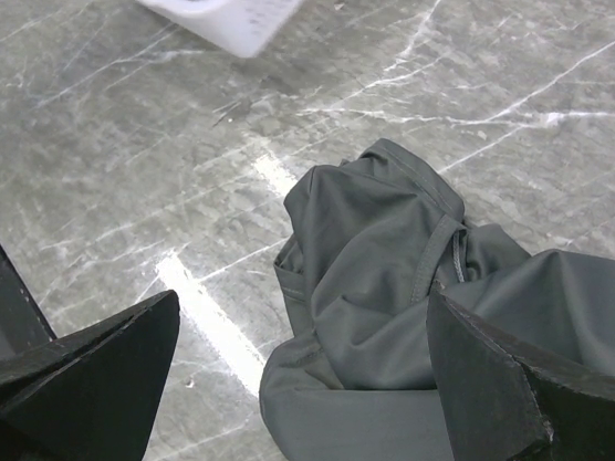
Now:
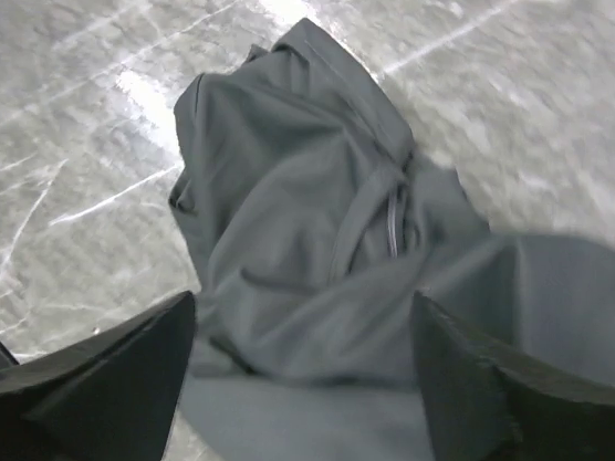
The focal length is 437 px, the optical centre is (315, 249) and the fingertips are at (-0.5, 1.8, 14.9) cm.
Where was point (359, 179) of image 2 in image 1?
[432, 225]
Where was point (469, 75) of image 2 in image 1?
[497, 172]
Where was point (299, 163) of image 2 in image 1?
[383, 223]
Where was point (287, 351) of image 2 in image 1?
[381, 358]
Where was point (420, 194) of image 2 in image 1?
[477, 238]
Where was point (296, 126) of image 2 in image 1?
[383, 195]
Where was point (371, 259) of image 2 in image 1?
[444, 285]
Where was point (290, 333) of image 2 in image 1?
[383, 342]
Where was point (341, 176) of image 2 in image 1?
[417, 228]
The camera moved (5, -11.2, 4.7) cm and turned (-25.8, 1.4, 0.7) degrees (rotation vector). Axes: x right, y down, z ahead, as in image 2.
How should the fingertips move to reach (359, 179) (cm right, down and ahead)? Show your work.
Same point in image 1: (432, 225)
Lens distortion: small
With the camera's turn undone = (432, 225) rotated by (25.8, -1.4, -0.7) degrees = (434, 7)
Shift in y = 7 - 179 = -172 px
Pixels from centre = 7 - 249 = -242 px
Depth = (focal length · move down - pixels from centre · move ahead) / shift = (437 · (-11.2) - (-242) · 4.7) / (-172) = (-4894.4 - (-1137.4)) / (-172) = -3757 / (-172) = 21.8 cm
Right of the camera = (x - centre x) · depth / focal length = (359 - 315) · 21.8 / 437 = 2.2 cm
Down from the camera = (y - centre y) · depth / focal length = (179 - 249) · 21.8 / 437 = -3.5 cm
From the fingertips = (right, down, depth) - fingertips = (2.2, -3.5, 21.8) - (-0.5, 1.8, 14.9) = (2.7, -5.3, 6.9) cm
Is that point where the fingertips would close? no
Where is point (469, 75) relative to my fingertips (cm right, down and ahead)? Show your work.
Same point in image 1: (497, 172)
Lens distortion: small
With the camera's turn undone = (497, 172) rotated by (25.8, -1.4, -0.7) degrees = (519, -67)
Shift in y = -67 - 75 = -142 px
Pixels from centre = -67 - 249 = -316 px
Depth = (focal length · move down - pixels from centre · move ahead) / shift = (437 · (-11.2) - (-316) · 4.7) / (-142) = (-4894.4 - (-1485.2)) / (-142) = -3409.2 / (-142) = 24.0 cm
Right of the camera = (x - centre x) · depth / focal length = (469 - 315) · 24.0 / 437 = 8.5 cm
Down from the camera = (y - centre y) · depth / focal length = (75 - 249) · 24.0 / 437 = -9.6 cm
From the fingertips = (right, down, depth) - fingertips = (8.5, -9.6, 24.0) - (-0.5, 1.8, 14.9) = (9.0, -11.4, 9.1) cm
Is that point where the fingertips would close? no
